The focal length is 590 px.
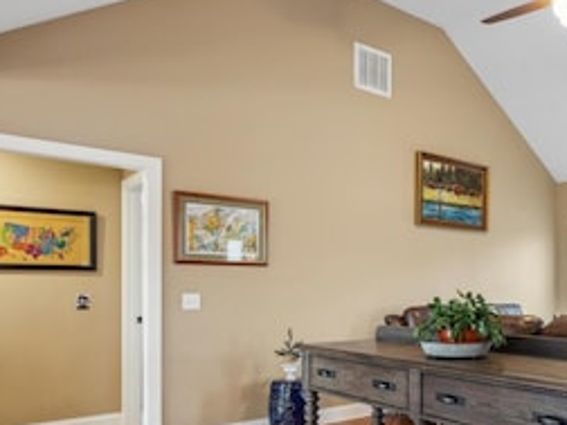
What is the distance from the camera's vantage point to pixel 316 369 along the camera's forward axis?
2.78 meters

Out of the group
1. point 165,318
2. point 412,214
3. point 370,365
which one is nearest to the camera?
point 370,365

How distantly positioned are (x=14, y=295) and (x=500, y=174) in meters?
4.65

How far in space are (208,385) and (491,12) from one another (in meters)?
4.09

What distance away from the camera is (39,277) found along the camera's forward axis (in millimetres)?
5259

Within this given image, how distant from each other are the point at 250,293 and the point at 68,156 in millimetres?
1499

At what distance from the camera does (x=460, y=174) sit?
19.7ft

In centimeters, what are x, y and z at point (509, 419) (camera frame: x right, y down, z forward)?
(69, 64, 166)

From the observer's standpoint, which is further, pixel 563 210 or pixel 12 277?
pixel 563 210

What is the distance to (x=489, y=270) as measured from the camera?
6171 millimetres

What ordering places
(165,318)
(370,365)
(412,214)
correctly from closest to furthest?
(370,365) < (165,318) < (412,214)

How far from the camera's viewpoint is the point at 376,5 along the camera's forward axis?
5714 millimetres

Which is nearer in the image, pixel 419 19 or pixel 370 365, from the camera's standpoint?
pixel 370 365

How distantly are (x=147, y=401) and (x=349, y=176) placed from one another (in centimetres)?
243

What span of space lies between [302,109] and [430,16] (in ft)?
5.94

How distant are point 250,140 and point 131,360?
2063mm

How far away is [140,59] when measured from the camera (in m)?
4.66

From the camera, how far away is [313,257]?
16.8 feet

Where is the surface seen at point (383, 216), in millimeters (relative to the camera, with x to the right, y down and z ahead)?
(949, 42, 5485)

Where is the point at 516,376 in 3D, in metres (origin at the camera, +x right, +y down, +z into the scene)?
(0.70, 0.50, 1.64)

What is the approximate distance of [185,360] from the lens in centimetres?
453

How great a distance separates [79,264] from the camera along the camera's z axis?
5.40m
